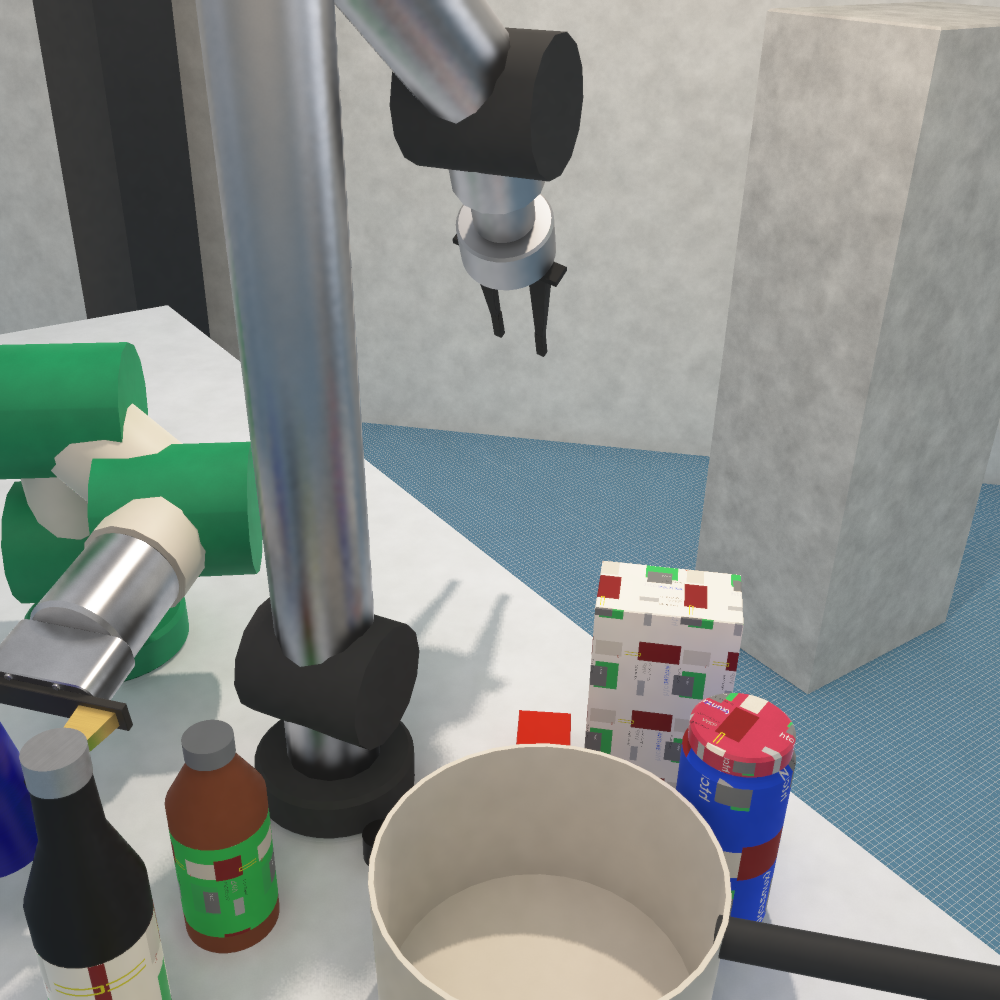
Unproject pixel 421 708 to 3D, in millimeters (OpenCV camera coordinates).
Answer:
(-65, 172, 890)

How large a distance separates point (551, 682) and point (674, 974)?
297mm

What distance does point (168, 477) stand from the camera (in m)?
0.783

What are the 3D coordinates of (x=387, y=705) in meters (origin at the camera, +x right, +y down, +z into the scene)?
(-0.078, 0.143, 0.747)

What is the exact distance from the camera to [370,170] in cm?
275.2

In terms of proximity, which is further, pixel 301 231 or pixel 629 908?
pixel 629 908

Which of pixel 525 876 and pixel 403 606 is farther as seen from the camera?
pixel 403 606

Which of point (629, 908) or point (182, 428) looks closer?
point (629, 908)

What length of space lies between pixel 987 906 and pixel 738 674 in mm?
617

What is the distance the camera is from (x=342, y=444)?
64.4cm

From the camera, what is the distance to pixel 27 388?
2.561 feet

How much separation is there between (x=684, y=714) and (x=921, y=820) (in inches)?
48.57

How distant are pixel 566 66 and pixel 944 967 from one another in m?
0.551

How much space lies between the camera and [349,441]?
64.7 cm

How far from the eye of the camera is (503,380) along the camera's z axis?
296.1 centimetres

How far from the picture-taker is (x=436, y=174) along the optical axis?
2.726 metres

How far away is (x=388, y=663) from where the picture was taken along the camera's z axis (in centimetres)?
73.4
